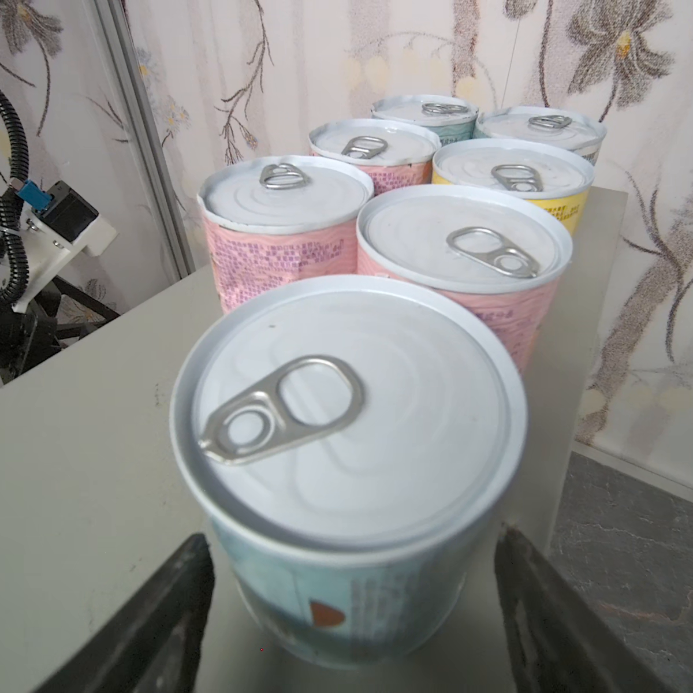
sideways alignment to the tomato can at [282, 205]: 2.7 cm left
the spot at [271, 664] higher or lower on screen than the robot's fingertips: lower
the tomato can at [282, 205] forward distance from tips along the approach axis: 10.3 cm
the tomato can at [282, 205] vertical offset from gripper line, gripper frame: 5.9 cm up
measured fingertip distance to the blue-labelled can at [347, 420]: 3.8 cm
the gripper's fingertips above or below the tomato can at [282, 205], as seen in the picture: below
